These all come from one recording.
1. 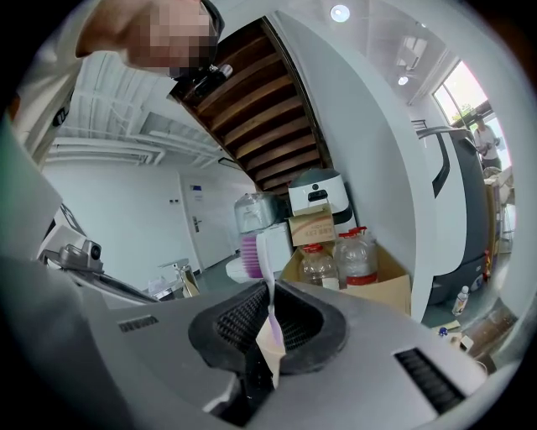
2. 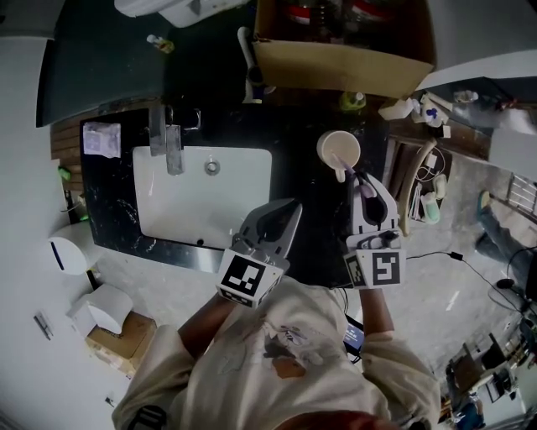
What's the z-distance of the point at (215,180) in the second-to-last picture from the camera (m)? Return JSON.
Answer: {"result_m": 3.15}
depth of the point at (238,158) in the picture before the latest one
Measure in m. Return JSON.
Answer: {"result_m": 1.90}
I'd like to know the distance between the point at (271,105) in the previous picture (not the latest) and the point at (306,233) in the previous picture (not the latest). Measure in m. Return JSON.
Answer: {"result_m": 1.59}
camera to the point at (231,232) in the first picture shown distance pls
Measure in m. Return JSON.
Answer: {"result_m": 3.31}
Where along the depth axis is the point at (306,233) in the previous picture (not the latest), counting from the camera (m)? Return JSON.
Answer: {"result_m": 0.88}
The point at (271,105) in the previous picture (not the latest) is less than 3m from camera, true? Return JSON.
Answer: {"result": true}
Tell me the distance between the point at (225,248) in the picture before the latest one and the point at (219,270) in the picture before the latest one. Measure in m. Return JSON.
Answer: {"result_m": 0.78}
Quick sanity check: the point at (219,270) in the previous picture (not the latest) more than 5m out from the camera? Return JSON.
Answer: {"result": false}
